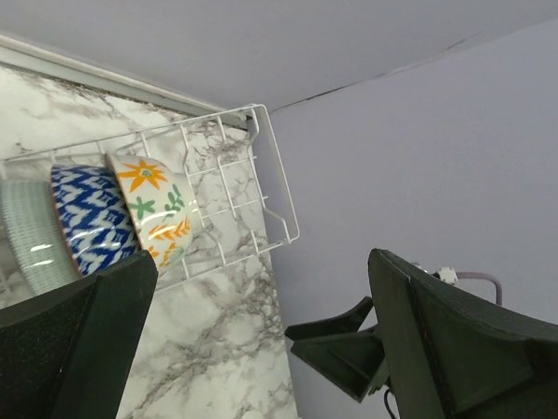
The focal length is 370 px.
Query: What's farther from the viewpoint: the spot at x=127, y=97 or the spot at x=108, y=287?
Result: The spot at x=127, y=97, I'd say.
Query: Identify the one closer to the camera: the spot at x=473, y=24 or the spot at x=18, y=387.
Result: Pretty sure it's the spot at x=18, y=387.
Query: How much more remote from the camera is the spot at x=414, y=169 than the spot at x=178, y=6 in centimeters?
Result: That's about 27 centimeters.
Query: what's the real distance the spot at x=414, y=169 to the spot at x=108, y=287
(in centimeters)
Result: Estimated: 64 centimeters.
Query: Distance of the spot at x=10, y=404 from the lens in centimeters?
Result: The spot at x=10, y=404 sits about 7 centimeters away.
